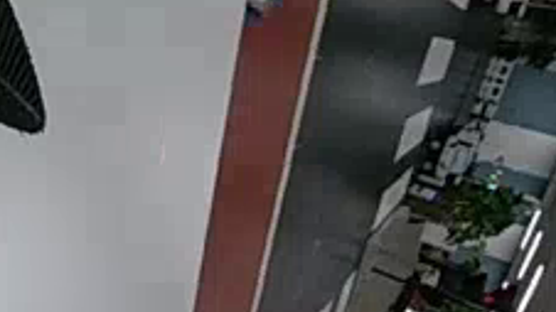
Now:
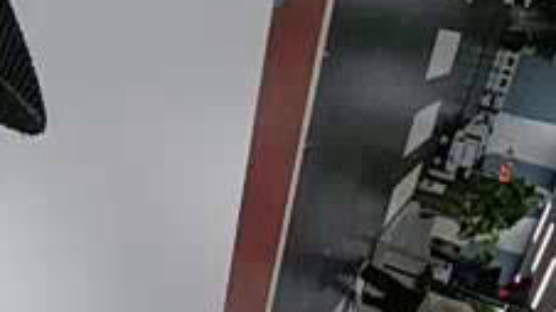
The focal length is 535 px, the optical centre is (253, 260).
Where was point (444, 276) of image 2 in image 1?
[431, 281]
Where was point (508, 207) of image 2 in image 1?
[496, 214]
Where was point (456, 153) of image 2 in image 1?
[447, 159]
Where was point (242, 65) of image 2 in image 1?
[210, 65]
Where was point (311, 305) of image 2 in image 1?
[297, 305]
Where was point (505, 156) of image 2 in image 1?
[495, 163]
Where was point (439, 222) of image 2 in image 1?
[428, 227]
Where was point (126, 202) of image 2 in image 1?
[90, 193]
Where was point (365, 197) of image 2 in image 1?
[354, 200]
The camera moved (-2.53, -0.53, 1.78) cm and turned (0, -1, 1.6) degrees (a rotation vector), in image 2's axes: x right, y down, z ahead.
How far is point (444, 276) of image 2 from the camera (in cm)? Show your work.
Same point in image 1: (431, 281)
Lens distortion: small
Without the rotation = (431, 281) rotated by (0, 1, -1.6) degrees = (442, 276)
Shift in x = 442 − 444 = -2 px, too small to triangulate
Depth ≈ 980.4 cm
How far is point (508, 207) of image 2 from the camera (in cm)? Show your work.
Same point in image 1: (496, 214)
Lens distortion: small
Without the rotation = (496, 214) rotated by (0, 1, -1.6) degrees = (506, 207)
Shift in x = 506 − 508 = -2 px, too small to triangulate
Depth ≈ 921.8 cm
